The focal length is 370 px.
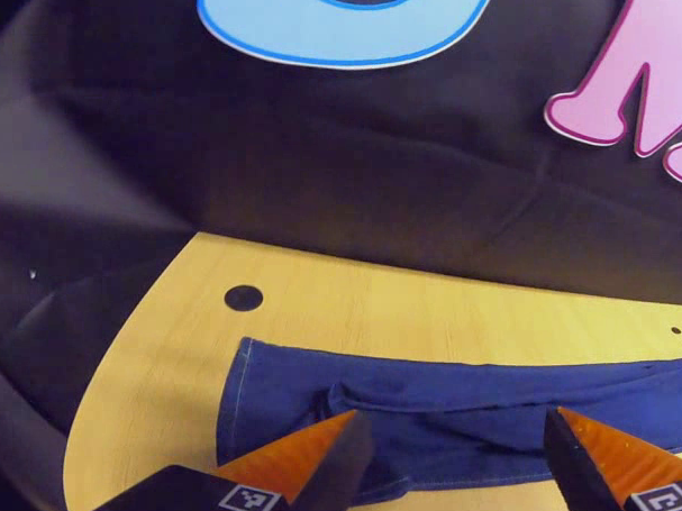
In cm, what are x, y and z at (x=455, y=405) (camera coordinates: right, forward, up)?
(11.4, 34.6, -18.8)

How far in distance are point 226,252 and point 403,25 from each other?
0.438 m

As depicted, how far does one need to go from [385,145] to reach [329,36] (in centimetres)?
15.5

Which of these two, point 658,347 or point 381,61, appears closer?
point 381,61

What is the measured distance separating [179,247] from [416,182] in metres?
0.413

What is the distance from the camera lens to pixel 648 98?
26.4 centimetres

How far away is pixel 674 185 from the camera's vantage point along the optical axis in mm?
341

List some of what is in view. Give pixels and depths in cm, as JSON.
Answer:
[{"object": "blue jeans", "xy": [462, 402], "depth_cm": 35.3}]

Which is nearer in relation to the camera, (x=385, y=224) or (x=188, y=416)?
(x=188, y=416)

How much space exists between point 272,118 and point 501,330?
447mm

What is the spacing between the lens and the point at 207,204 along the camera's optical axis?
49.9cm

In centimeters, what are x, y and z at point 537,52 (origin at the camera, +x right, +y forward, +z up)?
(17.8, 27.0, 24.1)

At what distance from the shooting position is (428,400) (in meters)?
0.352

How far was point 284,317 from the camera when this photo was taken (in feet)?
1.526

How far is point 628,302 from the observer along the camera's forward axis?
1.827 ft

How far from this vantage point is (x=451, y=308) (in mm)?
514

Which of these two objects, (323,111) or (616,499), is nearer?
(616,499)

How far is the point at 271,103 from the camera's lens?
1.179 ft
